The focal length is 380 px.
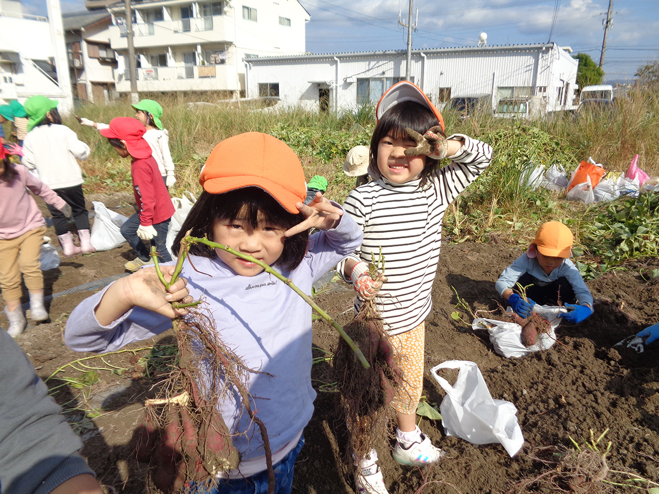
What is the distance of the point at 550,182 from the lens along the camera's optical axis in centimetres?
641

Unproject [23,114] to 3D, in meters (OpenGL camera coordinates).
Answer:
(-4.50, 1.95, -5.62)

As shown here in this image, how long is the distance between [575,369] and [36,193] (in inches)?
187

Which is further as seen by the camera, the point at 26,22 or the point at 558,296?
the point at 26,22

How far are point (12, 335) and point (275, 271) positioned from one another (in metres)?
3.47

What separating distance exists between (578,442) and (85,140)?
10946 millimetres

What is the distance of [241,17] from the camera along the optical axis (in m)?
29.6

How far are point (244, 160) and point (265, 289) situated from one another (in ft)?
1.40

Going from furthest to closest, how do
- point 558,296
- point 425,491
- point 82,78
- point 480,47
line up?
point 82,78
point 480,47
point 558,296
point 425,491

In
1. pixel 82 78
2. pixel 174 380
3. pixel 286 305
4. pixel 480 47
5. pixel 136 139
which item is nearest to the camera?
pixel 174 380

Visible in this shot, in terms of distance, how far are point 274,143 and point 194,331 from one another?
58 cm

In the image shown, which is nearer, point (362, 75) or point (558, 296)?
point (558, 296)

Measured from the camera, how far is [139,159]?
3.80m

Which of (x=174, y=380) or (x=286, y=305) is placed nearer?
(x=174, y=380)

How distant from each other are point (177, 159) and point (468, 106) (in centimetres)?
626

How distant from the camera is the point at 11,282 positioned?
3221 millimetres

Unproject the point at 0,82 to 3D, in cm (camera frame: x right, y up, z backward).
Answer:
(-1704, 854, -1975)

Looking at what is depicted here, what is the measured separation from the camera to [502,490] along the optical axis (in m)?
1.88

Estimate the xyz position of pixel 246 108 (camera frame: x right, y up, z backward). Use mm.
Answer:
(-2282, 3808, -10477)

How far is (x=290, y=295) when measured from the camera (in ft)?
4.34

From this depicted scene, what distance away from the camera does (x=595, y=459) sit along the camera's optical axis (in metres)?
1.81

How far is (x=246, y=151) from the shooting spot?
3.57 ft

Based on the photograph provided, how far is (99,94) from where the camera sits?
33.5m
